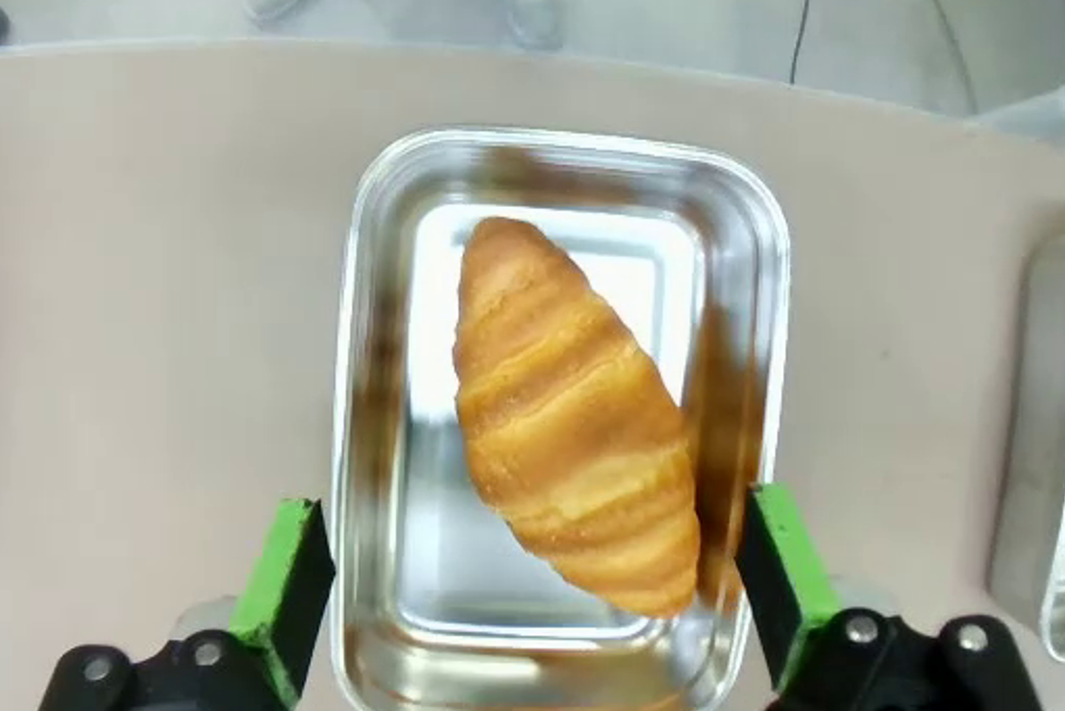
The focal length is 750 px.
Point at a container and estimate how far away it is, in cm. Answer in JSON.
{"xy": [465, 645], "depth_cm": 25.6}
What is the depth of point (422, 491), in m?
0.261
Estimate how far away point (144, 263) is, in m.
0.255
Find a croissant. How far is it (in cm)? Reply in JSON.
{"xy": [576, 451], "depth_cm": 21.7}
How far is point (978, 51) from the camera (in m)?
1.175
